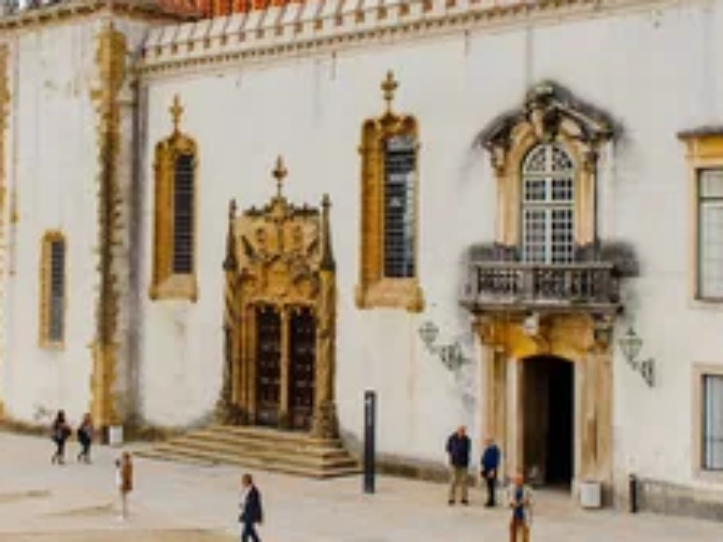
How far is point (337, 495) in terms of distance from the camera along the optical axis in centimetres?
2787

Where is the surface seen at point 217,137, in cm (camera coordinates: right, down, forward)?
(-364, -339, 3425)

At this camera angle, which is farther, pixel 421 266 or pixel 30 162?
pixel 30 162

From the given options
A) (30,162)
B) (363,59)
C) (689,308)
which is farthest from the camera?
(30,162)

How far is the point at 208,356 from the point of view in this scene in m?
34.5

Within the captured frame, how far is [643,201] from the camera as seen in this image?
2645 centimetres

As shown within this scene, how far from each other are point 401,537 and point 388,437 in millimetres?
7103

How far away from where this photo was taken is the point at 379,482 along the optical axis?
29.6 m

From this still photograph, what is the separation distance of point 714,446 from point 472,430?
524cm

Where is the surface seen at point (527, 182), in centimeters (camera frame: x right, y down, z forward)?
(341, -185, 2844)

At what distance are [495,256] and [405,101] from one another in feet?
14.0

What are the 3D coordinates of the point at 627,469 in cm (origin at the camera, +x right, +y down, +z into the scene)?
(502, 374, 2663)

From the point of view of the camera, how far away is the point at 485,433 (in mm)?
28557

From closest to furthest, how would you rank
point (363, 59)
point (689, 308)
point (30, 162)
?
1. point (689, 308)
2. point (363, 59)
3. point (30, 162)

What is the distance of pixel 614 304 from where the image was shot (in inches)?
1045

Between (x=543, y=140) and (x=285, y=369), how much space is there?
8.93 meters

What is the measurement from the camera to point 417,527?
2437 centimetres

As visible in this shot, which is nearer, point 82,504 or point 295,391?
point 82,504

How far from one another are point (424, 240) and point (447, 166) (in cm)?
171

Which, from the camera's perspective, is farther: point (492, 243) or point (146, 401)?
point (146, 401)

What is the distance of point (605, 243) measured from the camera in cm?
2700

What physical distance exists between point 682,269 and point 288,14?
1187 cm

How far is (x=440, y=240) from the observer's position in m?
29.7
